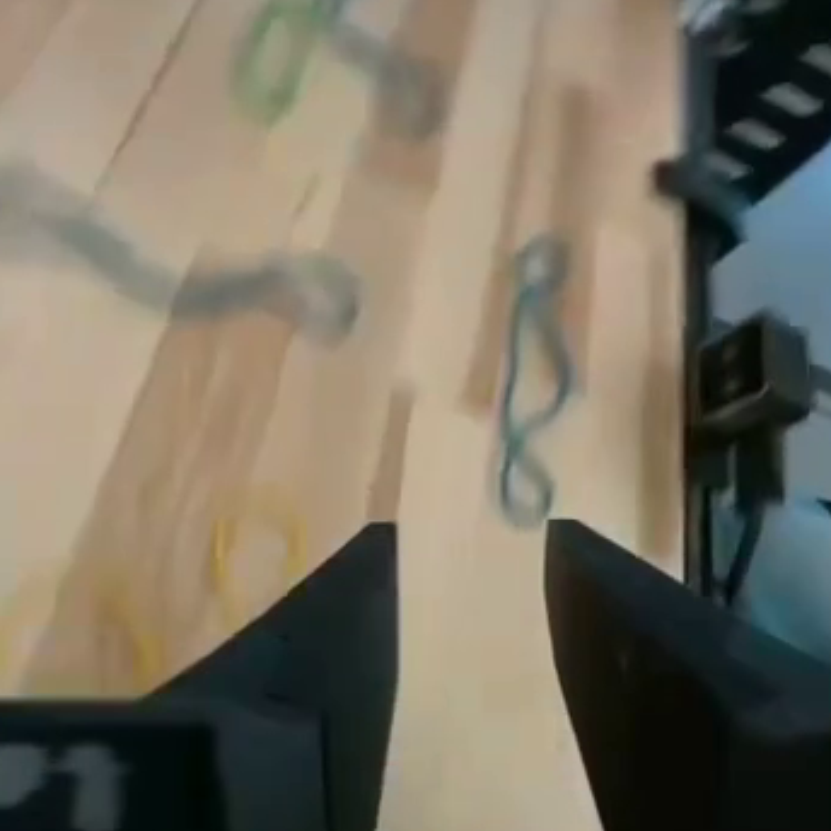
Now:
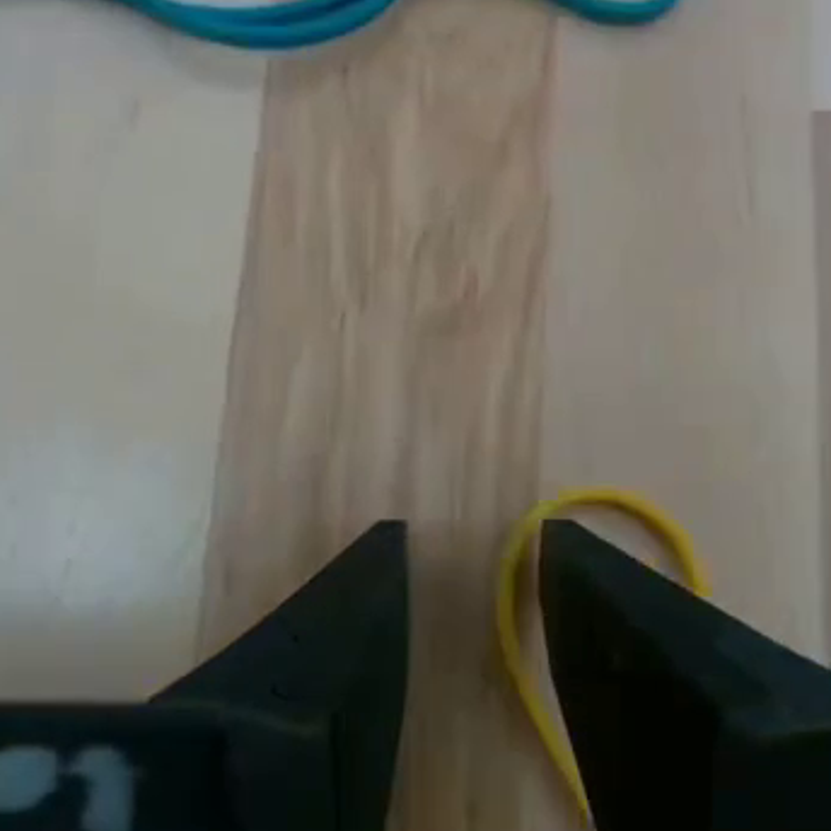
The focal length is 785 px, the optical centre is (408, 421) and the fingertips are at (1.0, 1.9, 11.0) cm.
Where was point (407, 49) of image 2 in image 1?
[226, 335]
